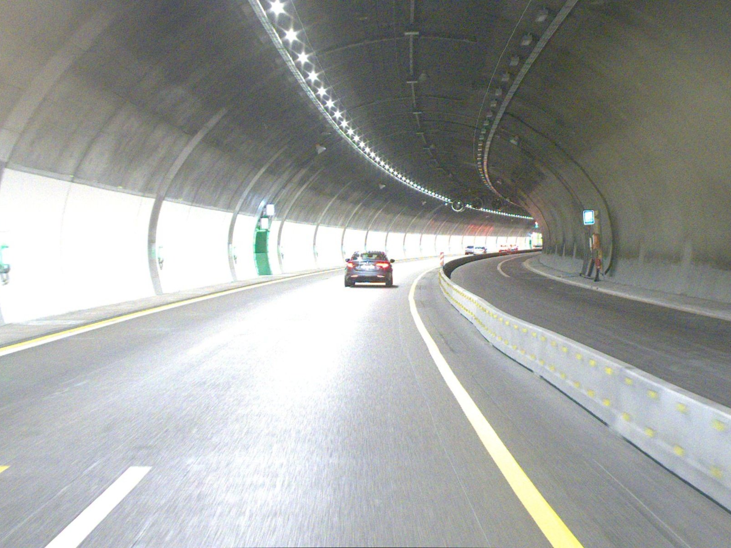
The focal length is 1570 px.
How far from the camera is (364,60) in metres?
53.4

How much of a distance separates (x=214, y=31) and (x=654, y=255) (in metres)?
27.3

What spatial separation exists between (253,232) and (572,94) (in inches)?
893

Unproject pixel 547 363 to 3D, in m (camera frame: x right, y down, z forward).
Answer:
(2.23, 1.09, 19.18)

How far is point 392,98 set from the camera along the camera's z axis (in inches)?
2746

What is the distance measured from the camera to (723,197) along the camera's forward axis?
147 feet

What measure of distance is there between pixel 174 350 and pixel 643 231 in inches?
1649

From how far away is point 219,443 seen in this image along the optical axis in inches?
481

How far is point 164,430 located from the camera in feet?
42.6

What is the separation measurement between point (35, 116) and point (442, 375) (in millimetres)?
13085

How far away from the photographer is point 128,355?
2203 cm

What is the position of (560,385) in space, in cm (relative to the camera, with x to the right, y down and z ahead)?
(221, 126, 1772)

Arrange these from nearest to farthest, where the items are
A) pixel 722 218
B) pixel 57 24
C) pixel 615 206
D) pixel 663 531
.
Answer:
1. pixel 663 531
2. pixel 57 24
3. pixel 722 218
4. pixel 615 206

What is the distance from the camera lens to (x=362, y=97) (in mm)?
65108

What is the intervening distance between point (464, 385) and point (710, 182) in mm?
29951

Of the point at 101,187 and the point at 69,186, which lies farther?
the point at 101,187

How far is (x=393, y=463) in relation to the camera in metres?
11.0

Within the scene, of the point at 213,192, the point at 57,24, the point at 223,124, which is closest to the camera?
the point at 57,24

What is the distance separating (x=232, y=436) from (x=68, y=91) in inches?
742

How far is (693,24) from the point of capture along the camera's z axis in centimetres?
3392

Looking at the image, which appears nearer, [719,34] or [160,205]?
[719,34]

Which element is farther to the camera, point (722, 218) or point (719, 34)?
point (722, 218)

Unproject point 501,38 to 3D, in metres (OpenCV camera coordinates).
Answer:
(4.17, -7.18, 47.96)
